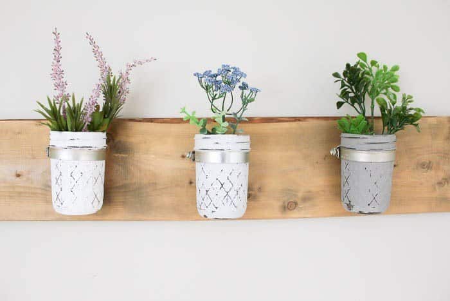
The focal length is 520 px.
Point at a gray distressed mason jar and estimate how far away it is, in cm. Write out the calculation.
Position in the image: (366, 171)
Endpoints: (365, 213), (366, 135)
Span in pixels = √((366 - 365)² + (213 - 135)²) = 78 px
True span ≈ 9.3 cm
Distance from the camera = focal length × true span / span in pixels = 520 × 9.3 / 78 = 62.0 cm
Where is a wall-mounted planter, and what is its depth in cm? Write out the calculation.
Position in the image: (77, 171)
Endpoints: (77, 132), (77, 214)
Span in pixels = 214 - 132 = 82 px
True span ≈ 9.4 cm
Distance from the camera = focal length × true span / span in pixels = 520 × 9.4 / 82 = 59.6 cm
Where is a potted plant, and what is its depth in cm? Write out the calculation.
Position in the image: (81, 133)
Endpoints: (70, 214), (93, 39)
Span in pixels = √((93 - 70)² + (214 - 39)²) = 177 px
True span ≈ 20.4 cm
Distance from the camera = focal length × true span / span in pixels = 520 × 20.4 / 177 = 59.9 cm
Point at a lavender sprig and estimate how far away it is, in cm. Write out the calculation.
Position in the image: (101, 78)
Endpoints: (85, 129), (92, 37)
Span in pixels = √((92 - 85)² + (129 - 37)²) = 92 px
True span ≈ 10.8 cm
Distance from the camera = focal length × true span / span in pixels = 520 × 10.8 / 92 = 61.0 cm
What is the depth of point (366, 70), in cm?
64.7
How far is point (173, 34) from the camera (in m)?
0.678
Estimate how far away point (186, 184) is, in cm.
67.1
